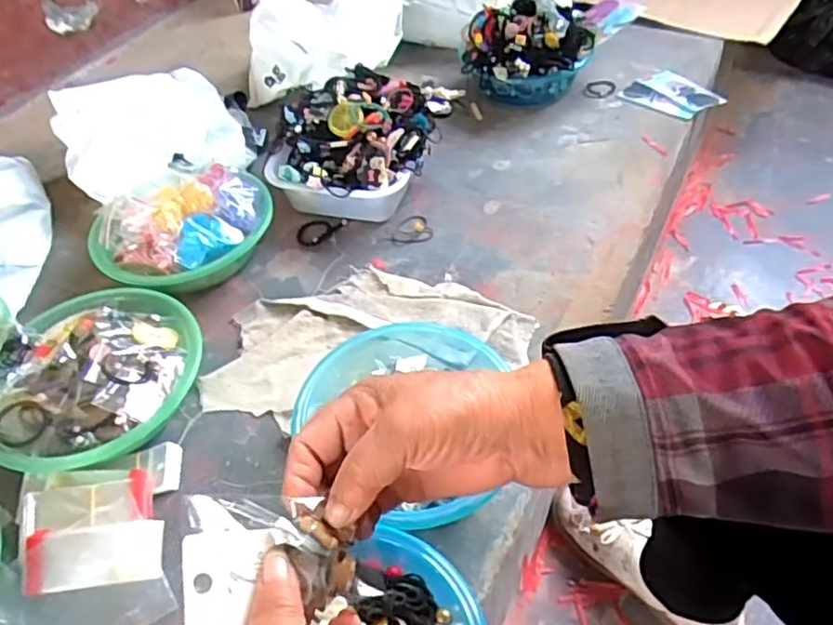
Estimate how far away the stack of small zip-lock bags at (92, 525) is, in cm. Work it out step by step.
Edge pixels: (20, 543), (163, 523)
True size ≈ 14.1 cm
Size in the image = √((163 − 20)² + (543 − 523)²) = 144 px
Focal length ≈ 640 px
Depth = focal length × true size / size in the image = 640 × 14.1 / 144 = 62.7 cm
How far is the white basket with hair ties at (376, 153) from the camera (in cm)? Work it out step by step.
Edge pixels: (280, 112), (430, 151)
True size ≈ 23.1 cm
Size in the image = √((430 − 280)² + (151 − 112)²) = 155 px
Depth = focal length × true size / size in the image = 640 × 23.1 / 155 = 95.4 cm
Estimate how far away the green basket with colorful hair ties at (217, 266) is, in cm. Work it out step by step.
Edge pixels: (92, 262), (273, 211)
True size ≈ 26.0 cm
Size in the image = √((273 − 92)² + (262 − 211)²) = 188 px
Depth = focal length × true size / size in the image = 640 × 26.0 / 188 = 88.5 cm
